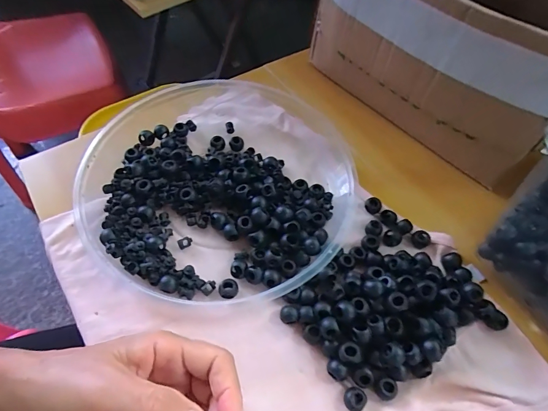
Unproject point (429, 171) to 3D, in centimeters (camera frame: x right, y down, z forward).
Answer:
(16.9, -3.7, 38.0)

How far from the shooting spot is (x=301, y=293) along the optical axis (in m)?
0.277

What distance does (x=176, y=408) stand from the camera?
7.26 inches

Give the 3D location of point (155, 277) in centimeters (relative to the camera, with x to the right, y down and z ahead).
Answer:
(-9.4, 5.7, 27.4)

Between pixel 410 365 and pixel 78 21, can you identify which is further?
pixel 78 21

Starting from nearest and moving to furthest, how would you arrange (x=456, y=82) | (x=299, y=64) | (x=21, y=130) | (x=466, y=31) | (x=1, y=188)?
(x=466, y=31) → (x=456, y=82) → (x=299, y=64) → (x=21, y=130) → (x=1, y=188)

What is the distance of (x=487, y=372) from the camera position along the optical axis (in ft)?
0.856

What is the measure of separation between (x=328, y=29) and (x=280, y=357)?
1.141 feet

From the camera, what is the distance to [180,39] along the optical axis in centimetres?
103.4

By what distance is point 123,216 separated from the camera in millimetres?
302

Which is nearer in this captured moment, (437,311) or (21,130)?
(437,311)

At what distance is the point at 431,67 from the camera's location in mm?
314

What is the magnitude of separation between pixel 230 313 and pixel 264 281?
0.036 meters

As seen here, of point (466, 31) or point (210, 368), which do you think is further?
point (466, 31)

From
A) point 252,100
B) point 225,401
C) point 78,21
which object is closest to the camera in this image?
point 225,401

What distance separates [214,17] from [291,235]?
2.728 feet

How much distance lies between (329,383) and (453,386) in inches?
3.53

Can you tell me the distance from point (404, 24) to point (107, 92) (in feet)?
1.990

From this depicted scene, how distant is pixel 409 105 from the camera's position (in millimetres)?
362

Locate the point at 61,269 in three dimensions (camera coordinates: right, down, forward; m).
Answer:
(-0.175, 0.053, 0.285)

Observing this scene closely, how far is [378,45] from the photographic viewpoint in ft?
1.129

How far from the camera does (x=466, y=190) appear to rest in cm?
36.5

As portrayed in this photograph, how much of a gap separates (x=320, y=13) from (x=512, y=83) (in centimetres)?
22.2
